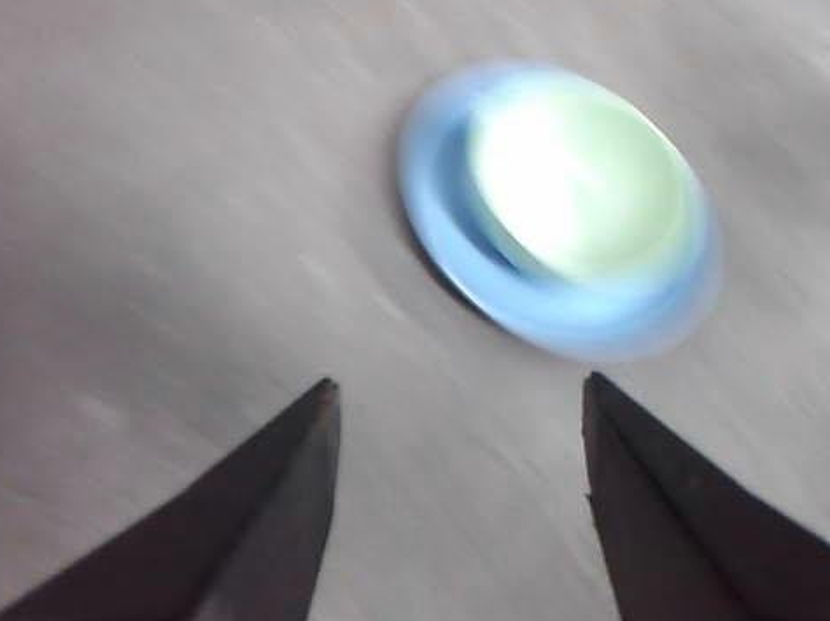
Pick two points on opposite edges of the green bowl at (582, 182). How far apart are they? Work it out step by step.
True size ≈ 13.4 cm
Opposite edges: (471, 176), (687, 176)
Size in the image = 687 - 471 = 216 px
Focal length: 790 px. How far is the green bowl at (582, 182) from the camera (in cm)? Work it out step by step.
Distance from the camera = focal length · true size / size in the image = 790 · 13.4 / 216 = 49.0 cm
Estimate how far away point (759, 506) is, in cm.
8.3
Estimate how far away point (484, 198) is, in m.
0.49
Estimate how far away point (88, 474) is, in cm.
35.4
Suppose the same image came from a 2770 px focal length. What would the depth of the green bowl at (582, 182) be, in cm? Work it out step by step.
Distance from the camera = focal length · true size / size in the image = 2770 · 13.4 / 216 = 171.8 cm
